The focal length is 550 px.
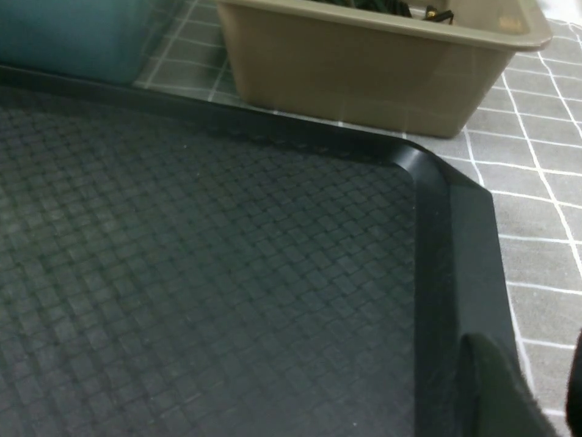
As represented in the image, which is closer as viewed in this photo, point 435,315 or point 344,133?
point 435,315

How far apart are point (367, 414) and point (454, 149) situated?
228 millimetres

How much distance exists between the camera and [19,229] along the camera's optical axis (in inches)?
11.31

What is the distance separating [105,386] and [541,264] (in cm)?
23.7

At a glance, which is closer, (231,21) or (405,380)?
(405,380)

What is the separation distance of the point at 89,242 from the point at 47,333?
0.182 feet

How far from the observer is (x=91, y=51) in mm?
385

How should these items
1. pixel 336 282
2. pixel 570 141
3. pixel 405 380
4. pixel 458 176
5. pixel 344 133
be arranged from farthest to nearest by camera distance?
pixel 570 141, pixel 344 133, pixel 458 176, pixel 336 282, pixel 405 380

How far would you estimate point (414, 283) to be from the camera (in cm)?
28.6

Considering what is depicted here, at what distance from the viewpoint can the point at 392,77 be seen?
0.36 metres

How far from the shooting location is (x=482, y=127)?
1.378ft

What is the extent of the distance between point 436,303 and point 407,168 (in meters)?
0.13

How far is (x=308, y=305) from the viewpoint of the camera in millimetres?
267

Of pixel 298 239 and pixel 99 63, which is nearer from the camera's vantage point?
pixel 298 239

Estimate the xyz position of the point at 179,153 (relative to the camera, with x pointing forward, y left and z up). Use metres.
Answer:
(0.351, 0.068, 0.040)

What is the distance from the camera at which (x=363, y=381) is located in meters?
0.24

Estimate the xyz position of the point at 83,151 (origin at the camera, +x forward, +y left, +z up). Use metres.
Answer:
(0.343, 0.122, 0.040)

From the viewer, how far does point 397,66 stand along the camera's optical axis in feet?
1.16

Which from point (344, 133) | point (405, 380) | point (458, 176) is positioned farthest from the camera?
point (344, 133)

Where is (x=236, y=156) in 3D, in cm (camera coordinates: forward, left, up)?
(35.3, 3.4, 3.9)

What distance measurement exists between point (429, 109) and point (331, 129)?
0.07m

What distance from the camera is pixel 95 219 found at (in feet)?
0.98

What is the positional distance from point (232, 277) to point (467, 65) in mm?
198
